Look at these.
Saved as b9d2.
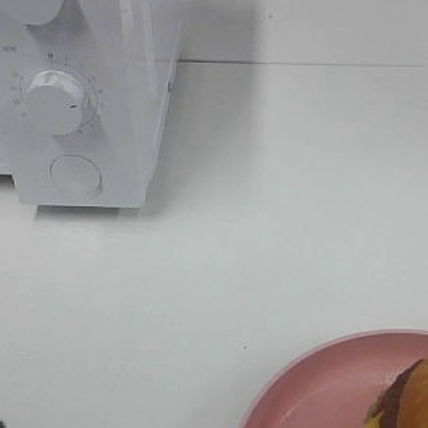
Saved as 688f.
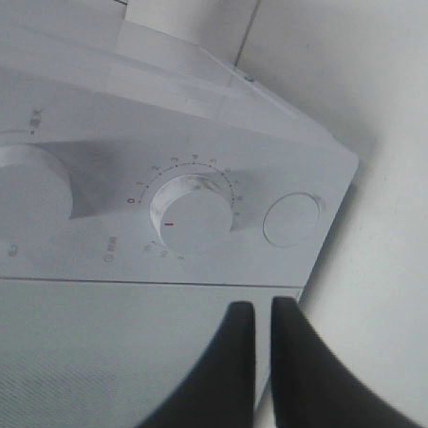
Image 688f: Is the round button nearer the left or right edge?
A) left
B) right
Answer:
B
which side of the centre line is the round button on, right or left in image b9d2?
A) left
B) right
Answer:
A
